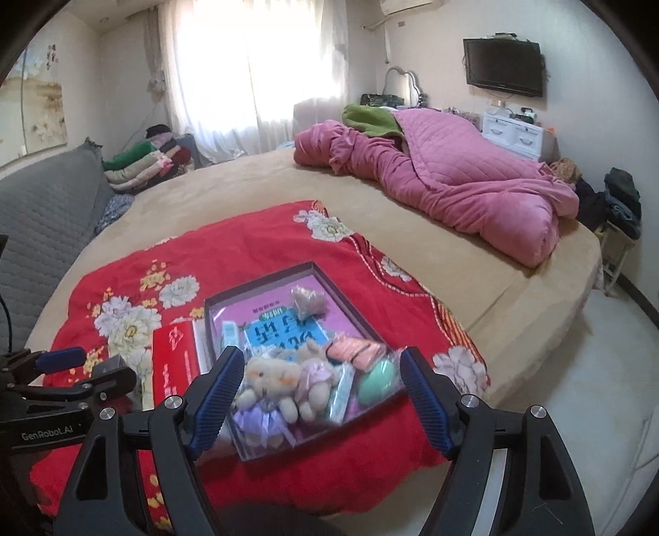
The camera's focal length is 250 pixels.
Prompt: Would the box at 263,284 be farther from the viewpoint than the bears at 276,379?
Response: Yep

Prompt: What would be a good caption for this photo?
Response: A robotic gripper faces an open box of soft toys and small items on a red floral cloth in a bedroom.

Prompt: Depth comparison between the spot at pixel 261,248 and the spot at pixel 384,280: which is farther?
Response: spot at pixel 261,248

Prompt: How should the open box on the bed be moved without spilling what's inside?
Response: Hold it by opposite sides and keep it level as you lift it, so the loose items stay in.

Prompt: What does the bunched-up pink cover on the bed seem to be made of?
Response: It seems to be made of soft, padded fabric with quilted stitching.

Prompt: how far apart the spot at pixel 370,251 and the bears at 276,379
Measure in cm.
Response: 36.7

